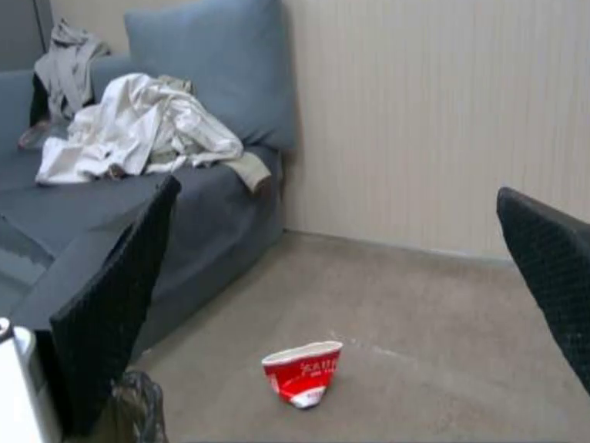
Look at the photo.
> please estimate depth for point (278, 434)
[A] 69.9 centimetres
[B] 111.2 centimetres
[A] 69.9 centimetres
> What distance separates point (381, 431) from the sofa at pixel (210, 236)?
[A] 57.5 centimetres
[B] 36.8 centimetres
[A] 57.5 centimetres
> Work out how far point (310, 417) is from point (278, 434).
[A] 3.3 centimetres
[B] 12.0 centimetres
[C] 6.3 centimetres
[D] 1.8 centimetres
[C] 6.3 centimetres
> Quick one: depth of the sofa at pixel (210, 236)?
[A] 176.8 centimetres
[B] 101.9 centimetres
[B] 101.9 centimetres
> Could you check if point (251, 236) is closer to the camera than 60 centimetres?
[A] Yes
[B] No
[B] No
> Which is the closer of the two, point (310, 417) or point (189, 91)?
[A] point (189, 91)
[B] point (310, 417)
[B] point (310, 417)
